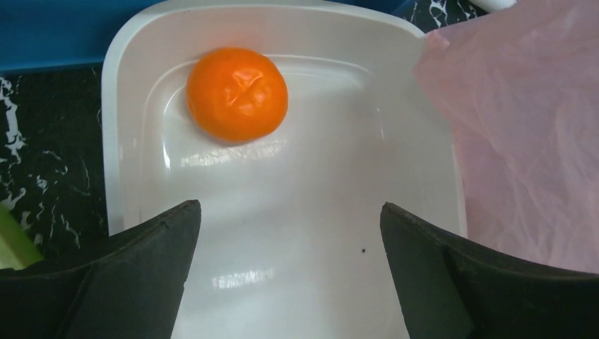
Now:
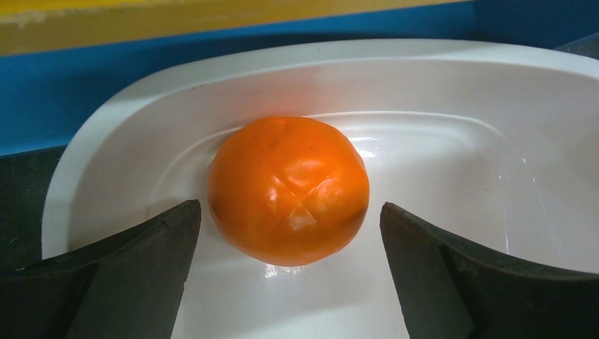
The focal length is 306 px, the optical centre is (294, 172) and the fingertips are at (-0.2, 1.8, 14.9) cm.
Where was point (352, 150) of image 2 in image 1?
[278, 72]
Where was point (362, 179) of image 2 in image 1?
[283, 89]
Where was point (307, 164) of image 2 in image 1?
[250, 69]
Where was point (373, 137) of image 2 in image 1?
[295, 75]
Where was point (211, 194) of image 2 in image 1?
[187, 100]
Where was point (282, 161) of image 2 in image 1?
[234, 66]
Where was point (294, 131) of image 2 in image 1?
[242, 53]
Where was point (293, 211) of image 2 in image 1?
[240, 94]
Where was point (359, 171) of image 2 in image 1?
[281, 83]
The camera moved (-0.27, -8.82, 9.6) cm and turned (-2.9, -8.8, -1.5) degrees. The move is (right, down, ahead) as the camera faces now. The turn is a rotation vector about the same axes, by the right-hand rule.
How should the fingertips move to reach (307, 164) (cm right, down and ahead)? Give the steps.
Same point in image 1: (250, 69)
Lens distortion: small
Corrected for the turn = (250, 69) rotated by (2.9, 8.8, 1.5) degrees = (300, 52)
Disparity in y = 52 - 164 = -112 px
Pixels from centre = 52 - 172 = -120 px
Depth = (focal length · move down - pixels from centre · move ahead) / disparity = (306 · (-8.82) - (-120) · 9.6) / (-112) = (-2698.92 - (-1152)) / (-112) = -1546.92 / (-112) = 13.8 cm
Right of the camera = (x - centre x) · depth / focal length = (307 - 294) · 13.8 / 306 = 0.6 cm
Down from the camera = (y - centre y) · depth / focal length = (164 - 172) · 13.8 / 306 = -0.4 cm
From the fingertips = (right, down, depth) - fingertips = (0.6, -0.4, 13.8) - (-0.2, 1.8, 14.9) = (0.8, -2.2, -1.1) cm
Would the fingertips close on that exact spot? no
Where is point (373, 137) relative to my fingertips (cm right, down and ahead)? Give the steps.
Same point in image 1: (295, 75)
Lens distortion: small
Corrected for the turn = (295, 75) rotated by (2.9, 8.8, 1.5) degrees = (346, 57)
Disparity in y = 57 - 137 = -80 px
Pixels from centre = 57 - 172 = -115 px
Depth = (focal length · move down - pixels from centre · move ahead) / disparity = (306 · (-8.82) - (-115) · 9.6) / (-80) = (-2698.92 - (-1104)) / (-80) = -1594.92 / (-80) = 19.9 cm
Right of the camera = (x - centre x) · depth / focal length = (373 - 294) · 19.9 / 306 = 5.1 cm
Down from the camera = (y - centre y) · depth / focal length = (137 - 172) · 19.9 / 306 = -2.3 cm
From the fingertips = (right, down, depth) - fingertips = (5.1, -2.3, 19.9) - (-0.2, 1.8, 14.9) = (5.3, -4.1, 5.0) cm
Would the fingertips close on that exact spot? no
